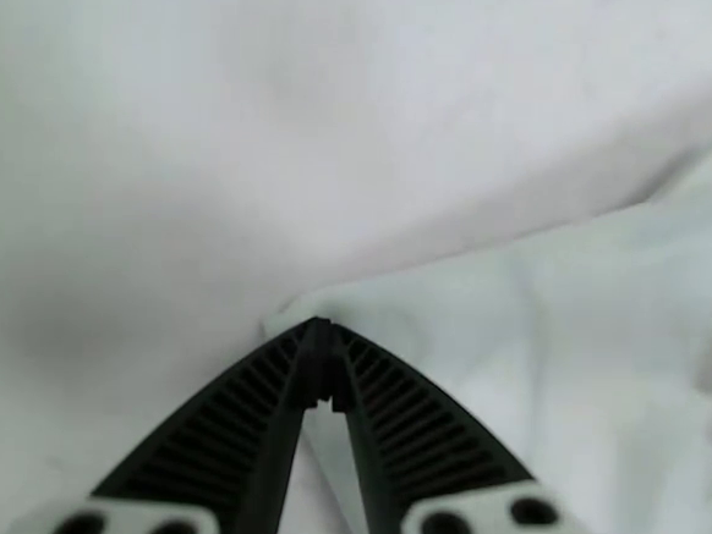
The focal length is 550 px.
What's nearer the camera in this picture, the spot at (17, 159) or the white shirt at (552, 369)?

The spot at (17, 159).

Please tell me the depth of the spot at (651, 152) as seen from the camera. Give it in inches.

4.6 inches.

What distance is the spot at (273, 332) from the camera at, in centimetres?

12.9 centimetres.

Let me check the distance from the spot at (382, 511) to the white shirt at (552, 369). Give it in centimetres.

7.2 centimetres.

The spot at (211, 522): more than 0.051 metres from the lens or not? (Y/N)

Y.

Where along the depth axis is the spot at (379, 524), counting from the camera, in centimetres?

8.4 centimetres.

